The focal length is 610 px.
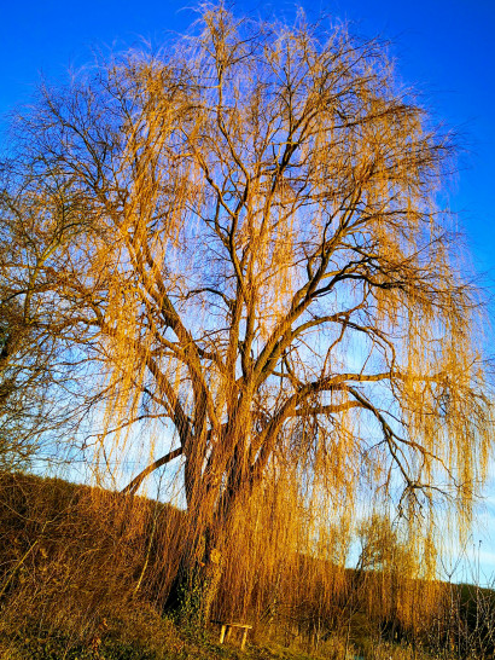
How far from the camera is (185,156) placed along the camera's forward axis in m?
6.20

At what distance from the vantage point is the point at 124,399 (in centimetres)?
511

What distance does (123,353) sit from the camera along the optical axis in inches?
206

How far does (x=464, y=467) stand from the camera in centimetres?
636

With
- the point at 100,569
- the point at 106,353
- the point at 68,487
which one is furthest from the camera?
the point at 68,487

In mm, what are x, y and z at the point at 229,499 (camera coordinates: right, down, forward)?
(-178, 1722, 6119)

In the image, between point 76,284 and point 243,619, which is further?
point 243,619

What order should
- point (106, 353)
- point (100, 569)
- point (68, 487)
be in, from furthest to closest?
point (68, 487)
point (100, 569)
point (106, 353)

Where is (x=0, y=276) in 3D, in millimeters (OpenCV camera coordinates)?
(-2241, -487, 5511)

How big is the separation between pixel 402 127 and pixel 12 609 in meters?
6.21

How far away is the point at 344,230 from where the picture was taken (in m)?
7.15

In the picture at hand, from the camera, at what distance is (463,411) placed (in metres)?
6.55

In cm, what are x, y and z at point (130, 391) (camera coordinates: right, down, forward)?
(-101, 53, 523)

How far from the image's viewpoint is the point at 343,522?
6.16 meters

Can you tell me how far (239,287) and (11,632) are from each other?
146 inches

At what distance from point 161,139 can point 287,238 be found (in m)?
1.58

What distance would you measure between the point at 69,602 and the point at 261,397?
2704mm

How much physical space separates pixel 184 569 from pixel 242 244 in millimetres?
3653

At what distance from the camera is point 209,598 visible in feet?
21.5

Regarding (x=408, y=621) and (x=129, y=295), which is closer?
(x=129, y=295)

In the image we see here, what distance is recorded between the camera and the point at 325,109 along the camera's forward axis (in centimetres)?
681

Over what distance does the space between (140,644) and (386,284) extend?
441cm

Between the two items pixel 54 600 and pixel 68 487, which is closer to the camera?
pixel 54 600
